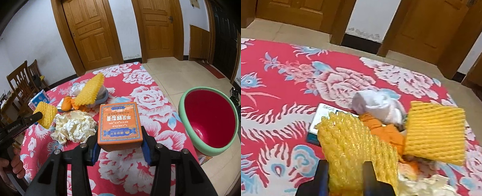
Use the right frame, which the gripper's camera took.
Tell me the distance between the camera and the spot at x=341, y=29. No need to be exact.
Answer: About 5 ft
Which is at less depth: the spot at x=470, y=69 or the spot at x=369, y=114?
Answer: The spot at x=369, y=114
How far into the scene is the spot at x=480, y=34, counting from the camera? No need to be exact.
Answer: About 6 ft
